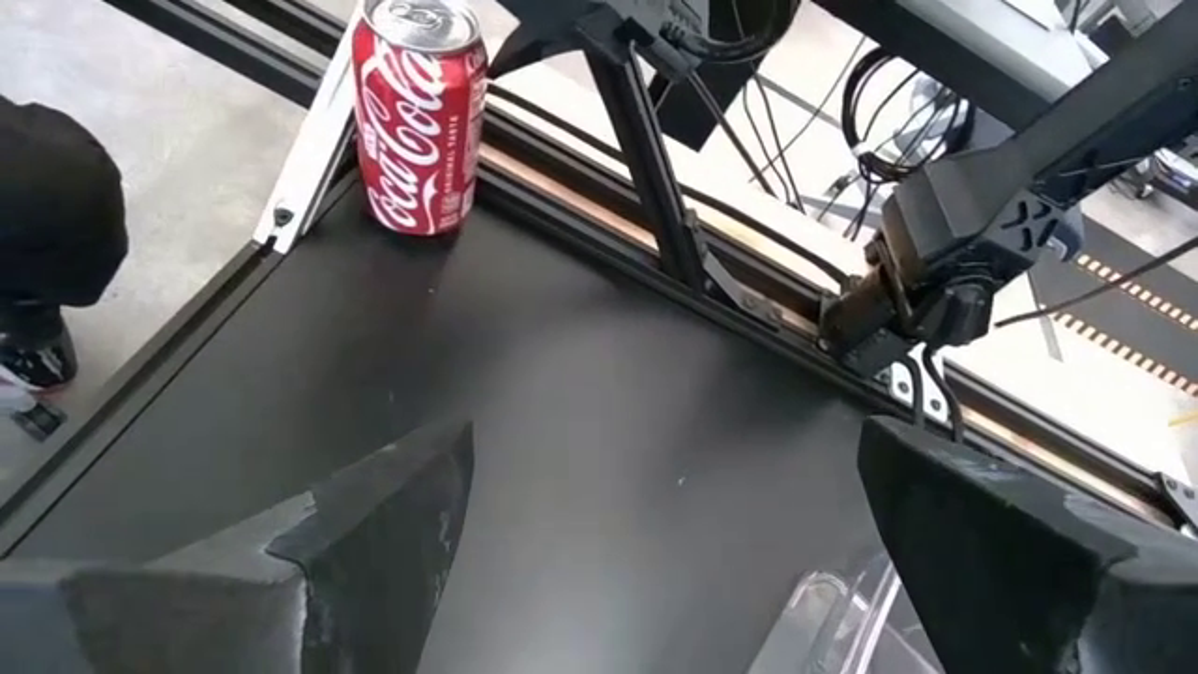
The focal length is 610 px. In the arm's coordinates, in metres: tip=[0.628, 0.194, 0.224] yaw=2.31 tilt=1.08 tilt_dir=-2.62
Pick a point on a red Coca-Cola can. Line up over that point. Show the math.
Red Coca-Cola can: pixel (418, 38)
Where the gripper would land: (441, 666)
Offset right in the picture: about -0.078 m
Offset up in the picture: about 0.231 m
Picture right, in the arm's axes = (cos(yaw), sin(yaw)) = (cos(2.31), sin(2.31)) = (-0.674, 0.739)
Picture up, in the arm's axes = (-sin(yaw), cos(yaw)) = (-0.739, -0.674)
Move = offset right * picture right + offset up * picture up = -0.078 * (-0.674, 0.739) + 0.231 * (-0.739, -0.674) = (-0.118, -0.213) m
Goal = tip + move = (0.628, 0.194) + (-0.118, -0.213) = (0.510, -0.019) m
Length of the move = sqrt((-0.118)^2 + (-0.213)^2) = 0.244 m
Lined up before the move (within 0.02 m)? 0.244 >= 0.02, so no
